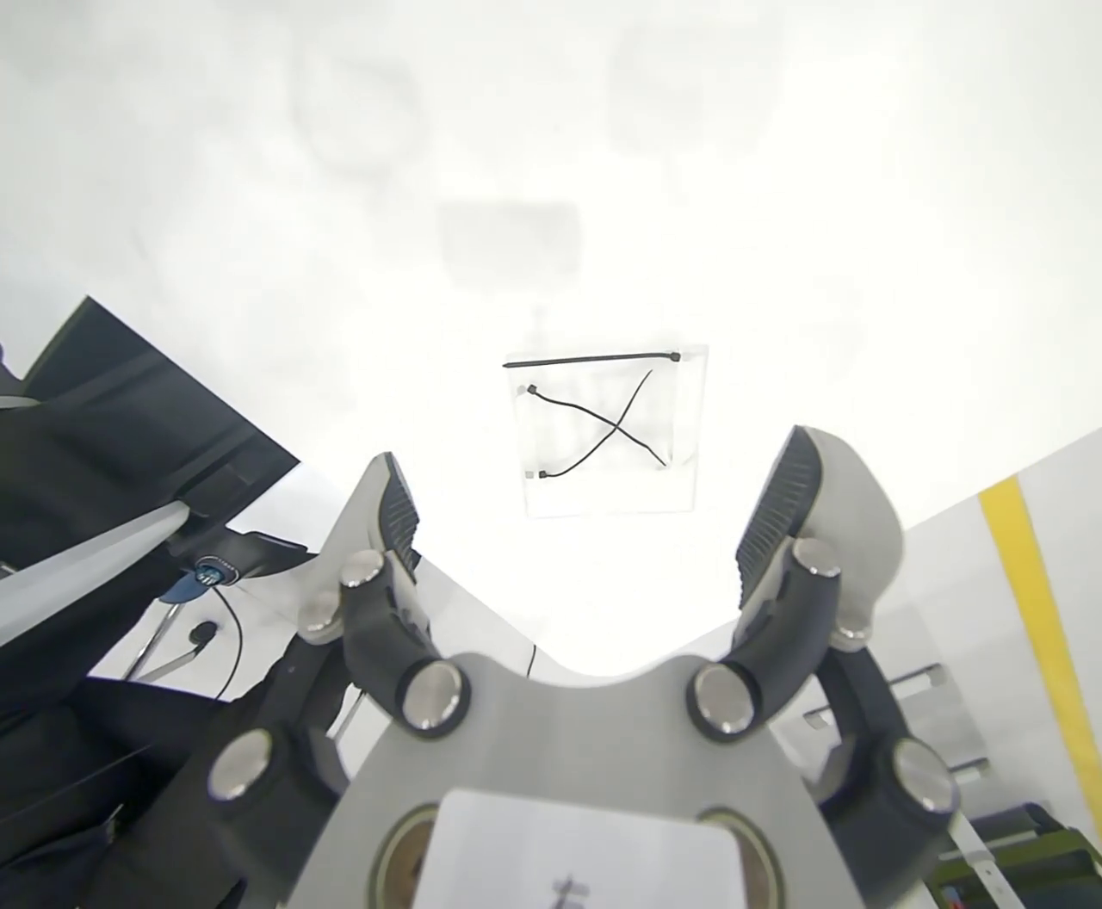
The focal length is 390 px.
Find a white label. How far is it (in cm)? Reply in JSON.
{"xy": [495, 850], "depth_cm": 4.5}
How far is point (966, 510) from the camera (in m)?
1.052
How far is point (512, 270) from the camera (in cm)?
19.5
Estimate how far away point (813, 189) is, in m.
0.181
